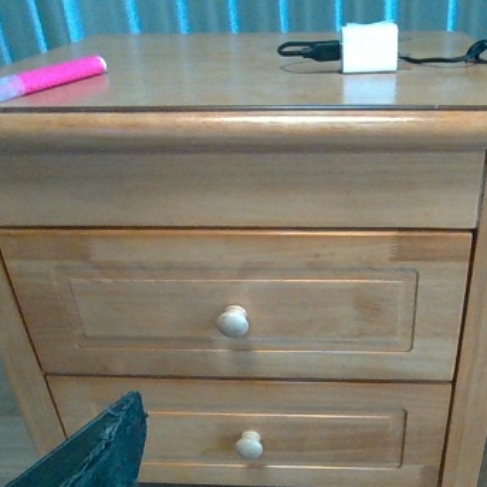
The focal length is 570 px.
> What lateral offset do the fingertips have to make up to be aligned with the drawer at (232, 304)? Reply in plain English.
It's 82mm to the left.
> how much distance between gripper fingers and the marker
Reply in plain English.
436mm away.
> Distance from the jaw tips to the drawer along the approach axis? Reply in plain English.
Roughly 318mm.
